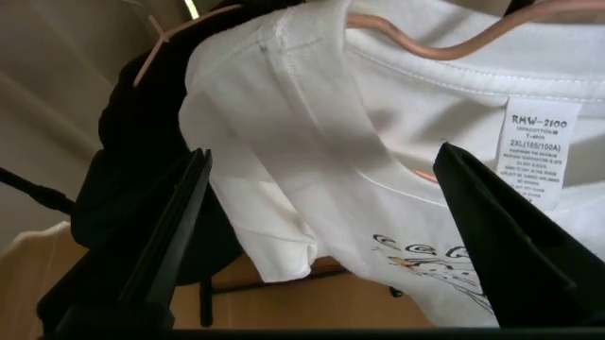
- What's the distance from my viewpoint to pixel <149, 63>? A rough figure will do. Spell it out.
- three hundred millimetres
- Depth to pixel <341, 309>, please. A rough figure will do. Spell it out.
- one thousand one hundred fifty-four millimetres
- How much deeper does pixel <384, 316> sit in the image than pixel <129, 76>? A rough figure will do. Spell it out.
- eight hundred three millimetres
- Distance of pixel <207, 254> from the lens? A rough figure will do. Spell it out.
- five hundred twenty-seven millimetres
- Is pixel <126, 176> less than 700 millimetres out from the lens?
- yes
